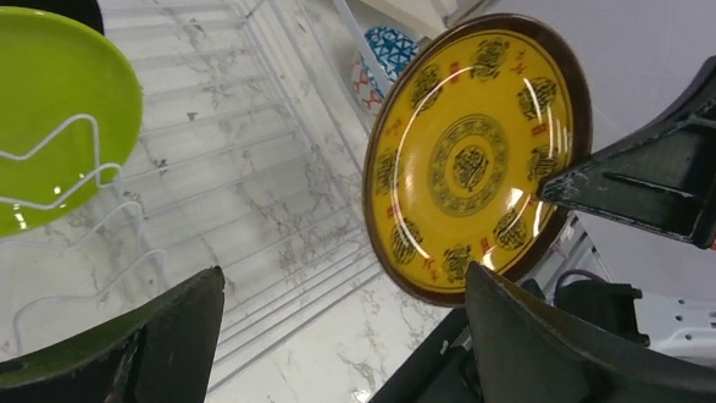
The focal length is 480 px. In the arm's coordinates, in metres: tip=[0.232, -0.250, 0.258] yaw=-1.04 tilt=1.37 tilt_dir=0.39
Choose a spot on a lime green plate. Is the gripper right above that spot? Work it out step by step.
Lime green plate: pixel (31, 70)
Going straight down, the gripper lands at: (142, 370)
Offset right in the picture ≈ -0.107 m
Offset up in the picture ≈ 0.129 m
Picture right, in the arm's axes = (cos(yaw), sin(yaw)) = (cos(-1.04), sin(-1.04)) = (0.506, -0.862)
Picture up, in the arm's axes = (-sin(yaw), cos(yaw)) = (0.862, 0.506)
Move = offset right · picture right + offset up · picture up = -0.107 · (0.506, -0.862) + 0.129 · (0.862, 0.506) = (0.057, 0.158) m
New position = tip + move = (0.232, -0.250) + (0.057, 0.158) = (0.289, -0.092) m
Length of the move = √(0.057² + 0.158²) = 0.168 m
Lined up (within 0.02 m)? 0.168 ≥ 0.02, so no
